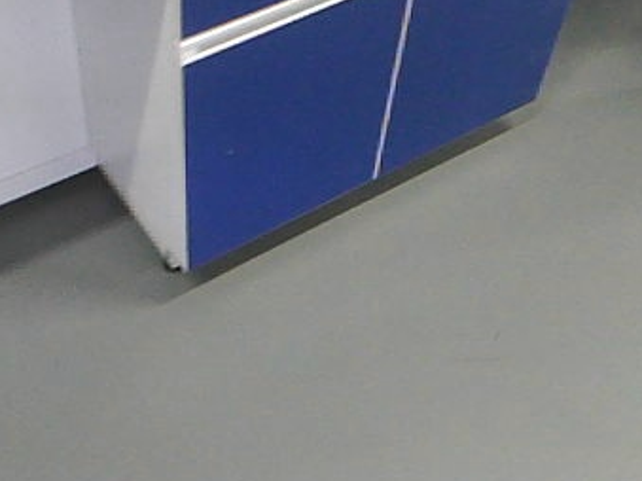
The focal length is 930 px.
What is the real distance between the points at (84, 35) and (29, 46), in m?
0.09
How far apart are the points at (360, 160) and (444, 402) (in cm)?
43.0
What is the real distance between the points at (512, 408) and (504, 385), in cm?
4.0
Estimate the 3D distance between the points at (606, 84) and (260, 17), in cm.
105.8
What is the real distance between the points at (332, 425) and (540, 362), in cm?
36.8
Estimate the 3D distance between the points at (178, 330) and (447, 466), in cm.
48.5
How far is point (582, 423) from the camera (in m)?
1.47
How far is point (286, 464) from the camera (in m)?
1.40
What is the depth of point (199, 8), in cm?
116.3
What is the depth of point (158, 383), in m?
1.50
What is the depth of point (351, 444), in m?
1.42
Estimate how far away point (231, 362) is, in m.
1.52
